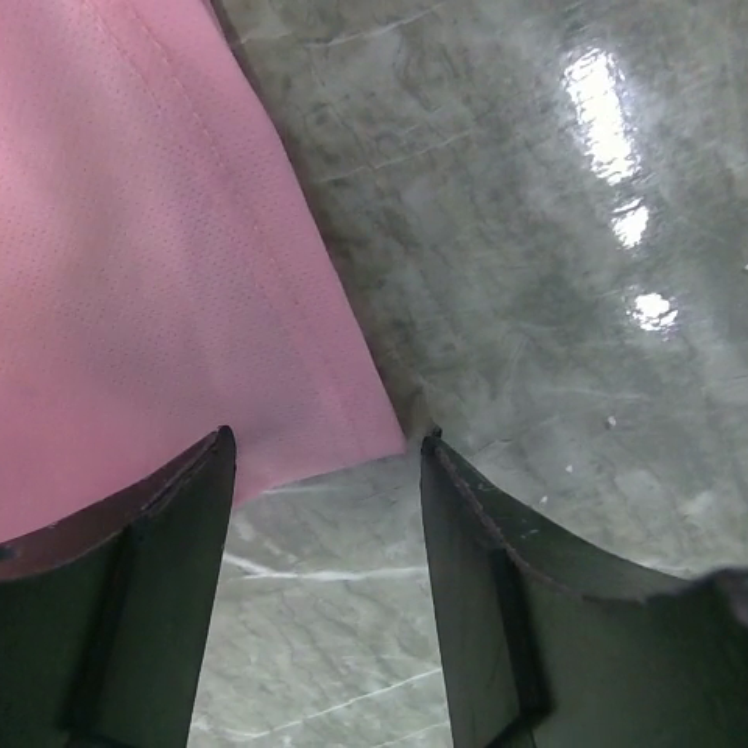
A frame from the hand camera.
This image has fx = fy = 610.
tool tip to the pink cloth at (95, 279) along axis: 0.019 meters
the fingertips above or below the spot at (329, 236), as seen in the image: Below
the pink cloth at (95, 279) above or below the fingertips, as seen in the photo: Above
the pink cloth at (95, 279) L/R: Left
